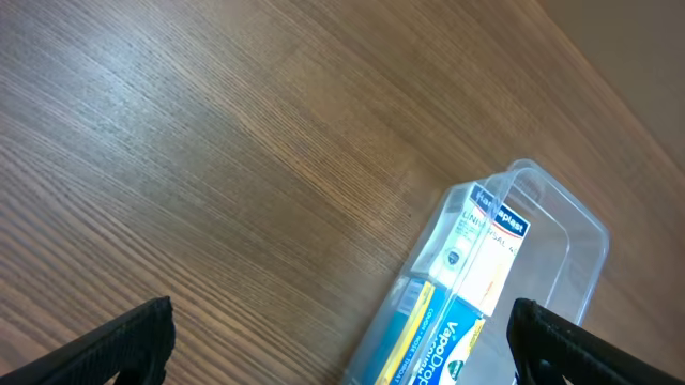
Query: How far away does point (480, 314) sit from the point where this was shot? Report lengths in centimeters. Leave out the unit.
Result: 32.8
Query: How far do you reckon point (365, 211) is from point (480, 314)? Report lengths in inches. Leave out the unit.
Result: 5.8
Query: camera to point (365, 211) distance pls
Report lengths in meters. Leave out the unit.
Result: 0.346
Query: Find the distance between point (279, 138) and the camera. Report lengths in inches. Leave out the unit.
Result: 12.7
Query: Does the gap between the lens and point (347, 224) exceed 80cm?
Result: No
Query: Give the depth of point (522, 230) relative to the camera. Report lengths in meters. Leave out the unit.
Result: 0.351
